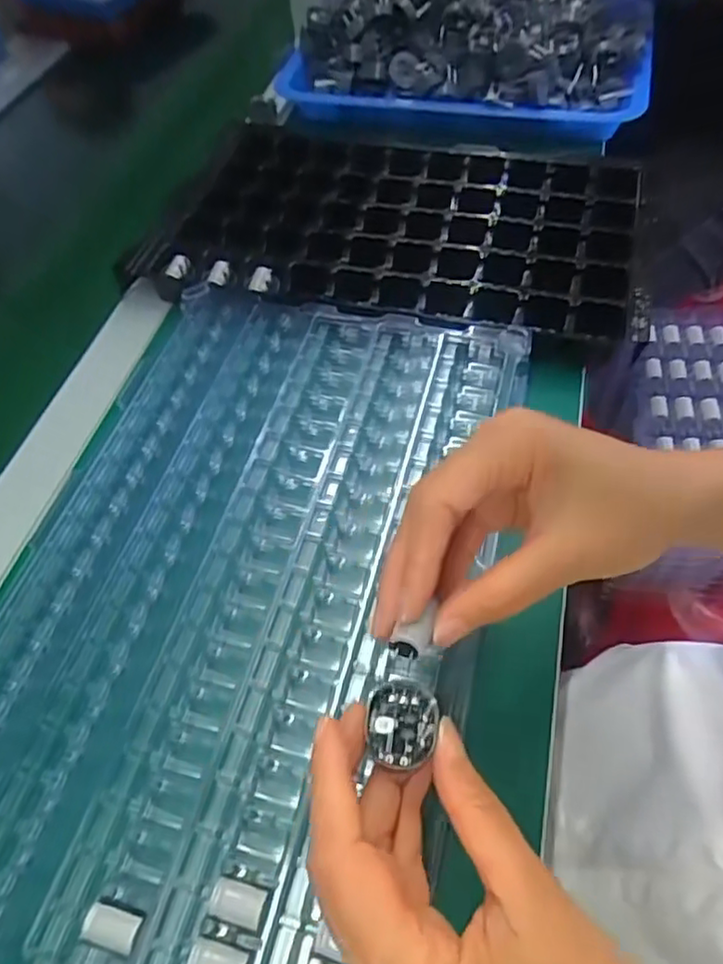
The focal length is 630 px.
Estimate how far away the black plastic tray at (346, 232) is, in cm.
47.0
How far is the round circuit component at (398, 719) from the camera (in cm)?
21.9
